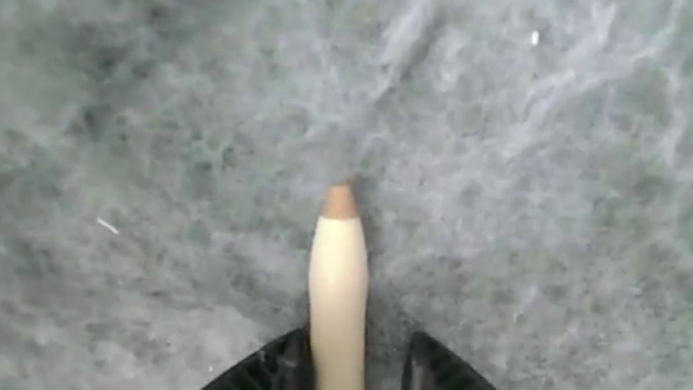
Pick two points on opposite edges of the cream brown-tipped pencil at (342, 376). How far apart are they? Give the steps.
Real span: about 1.1 cm
Edge pixels: (315, 376), (364, 377)
Span in pixels = sqrt((364 - 315)^2 + (377 - 376)^2) = 49 px
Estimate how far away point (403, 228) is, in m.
0.12
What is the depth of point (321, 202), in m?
0.12
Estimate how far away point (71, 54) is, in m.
0.11
